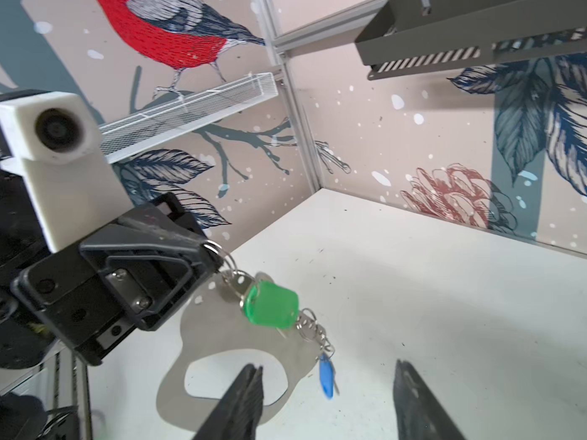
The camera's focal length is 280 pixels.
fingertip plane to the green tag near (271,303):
5.0 centimeters
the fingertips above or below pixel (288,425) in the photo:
Above
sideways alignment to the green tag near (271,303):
Left: 2.7 centimeters
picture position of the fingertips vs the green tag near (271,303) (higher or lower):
Lower
